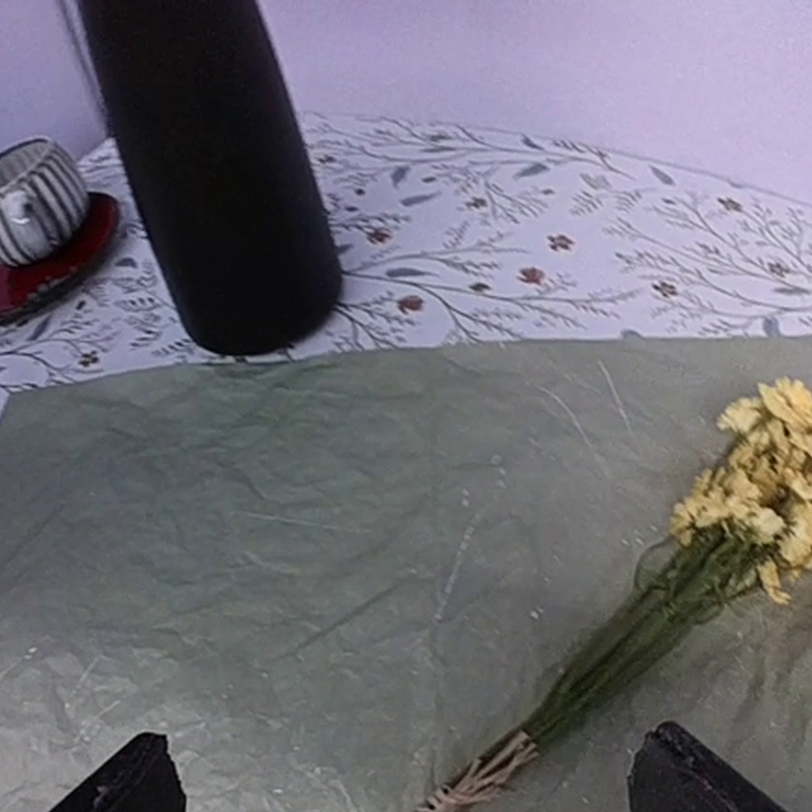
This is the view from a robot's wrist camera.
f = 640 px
Shift the hand to face the striped cup: how much over and up or down? Tell me briefly.
Go 26.2 centimeters to the left and 8.8 centimeters up.
Shift the hand to face the black vase at [198, 107]: how much over and up or down? Tell me briefly.
Go 8.4 centimeters to the left and 11.6 centimeters up.
13 centimeters forward along the gripper axis — would that still leave it short of the black vase at [198, 107]? Reply YES or NO.
YES.
How far must you still advance to be level with the striped cup? Tell me briefly.
Around 35.3 centimeters to go.
